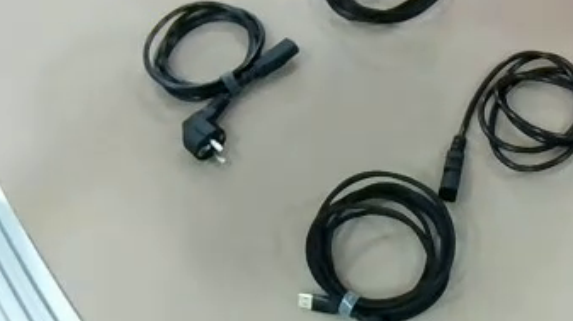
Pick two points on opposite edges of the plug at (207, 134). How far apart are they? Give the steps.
True span: about 4.0 cm
Opposite edges: (182, 134), (225, 134)
Span in pixels = 225 - 182 = 43 px
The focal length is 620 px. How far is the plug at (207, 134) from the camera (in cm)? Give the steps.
Depth = focal length * true span / span in pixels = 620 * 4.0 / 43 = 57.7 cm
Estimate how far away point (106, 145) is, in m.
0.592
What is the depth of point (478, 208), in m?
0.536
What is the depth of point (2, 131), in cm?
61.5
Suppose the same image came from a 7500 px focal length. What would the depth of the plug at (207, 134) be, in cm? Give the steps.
Depth = focal length * true span / span in pixels = 7500 * 4.0 / 43 = 697.7 cm
